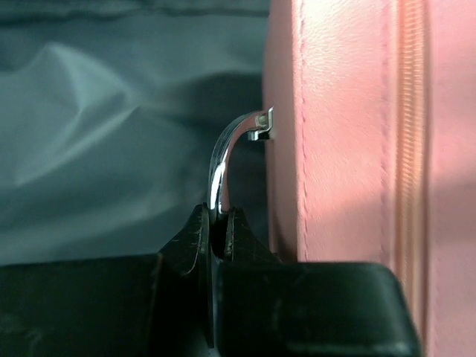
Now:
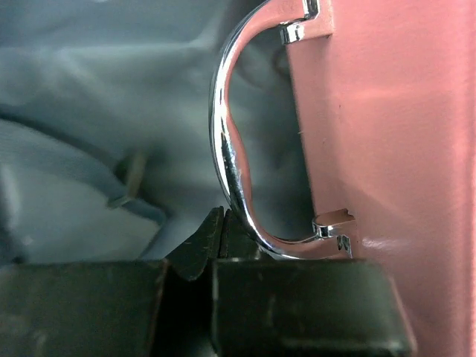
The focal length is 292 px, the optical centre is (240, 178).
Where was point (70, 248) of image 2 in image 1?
out of view
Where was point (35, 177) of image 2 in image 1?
out of view
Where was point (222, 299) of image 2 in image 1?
on the gripper
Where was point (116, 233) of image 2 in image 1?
out of view
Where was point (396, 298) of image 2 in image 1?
on the gripper
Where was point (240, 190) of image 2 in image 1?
moved
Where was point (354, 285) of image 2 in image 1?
on the gripper
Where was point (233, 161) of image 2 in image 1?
moved
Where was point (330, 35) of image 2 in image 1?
moved
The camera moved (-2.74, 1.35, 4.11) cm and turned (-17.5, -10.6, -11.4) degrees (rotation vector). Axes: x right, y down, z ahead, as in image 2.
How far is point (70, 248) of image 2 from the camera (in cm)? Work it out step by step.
Same point in image 1: out of view, so can't triangulate
Estimated depth ≈ 16.8 cm
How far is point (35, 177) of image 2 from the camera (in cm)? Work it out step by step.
Same point in image 1: out of view, so can't triangulate
Estimated depth ≈ 15.6 cm
